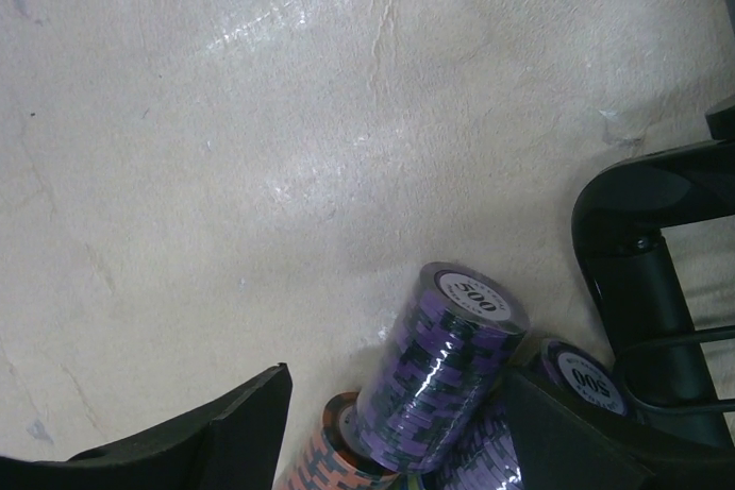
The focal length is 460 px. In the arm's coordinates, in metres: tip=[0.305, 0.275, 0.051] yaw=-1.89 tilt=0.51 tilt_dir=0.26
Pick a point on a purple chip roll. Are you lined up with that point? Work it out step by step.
Purple chip roll: at (462, 324)
Spot straight below the gripper: (400, 365)
Error right in the picture ≈ 0.020 m
Error up in the picture ≈ 0.018 m
Picture right, in the arm's axes = (cos(yaw), sin(yaw)) = (cos(-1.89), sin(-1.89)) = (-0.314, -0.949)
Picture up, in the arm's axes = (-sin(yaw), cos(yaw)) = (0.949, -0.314)
Move = error right * picture right + error up * picture up = 0.020 * (-0.314, -0.949) + 0.018 * (0.949, -0.314) = (0.011, -0.025) m
Target = tip + move = (0.305, 0.275) + (0.011, -0.025) = (0.316, 0.250) m
Length of the move = sqrt(0.011^2 + (-0.025)^2) = 0.027 m
Lined up (within 0.02 m)? 0.027 >= 0.02, so no
